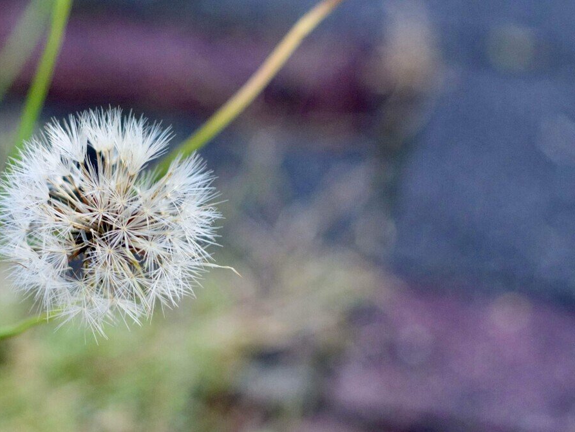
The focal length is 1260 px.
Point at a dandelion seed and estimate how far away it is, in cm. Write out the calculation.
Position in the image: (104, 220)
Endpoints: (0, 187), (210, 256)
Size in pixels = √((210 − 0)² + (256 − 187)²) = 221 px
Physical size ≈ 3.3 cm
Distance = focal length × physical size ÷ size in pixels = 1260 × 3.3 ÷ 221 = 18.8 cm
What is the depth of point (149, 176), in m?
0.193
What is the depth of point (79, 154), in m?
0.189
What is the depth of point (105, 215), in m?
0.187
